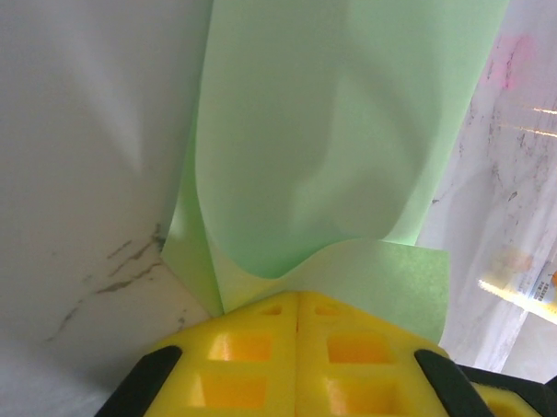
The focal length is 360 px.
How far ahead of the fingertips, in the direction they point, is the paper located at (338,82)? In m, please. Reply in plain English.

Moving straight along its axis, the tool tip reaches the level of the paper located at (338,82) after 0.009 meters.

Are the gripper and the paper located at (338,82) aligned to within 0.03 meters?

no

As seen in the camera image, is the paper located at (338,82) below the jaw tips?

No.

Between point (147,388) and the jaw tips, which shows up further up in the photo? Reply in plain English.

In the photo, the jaw tips appear further up.

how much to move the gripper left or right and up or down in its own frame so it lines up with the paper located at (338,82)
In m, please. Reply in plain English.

In the gripper frame, pointing the fingers straight at the paper located at (338,82) calls for a shift of 0.008 meters right and 0.057 meters up.

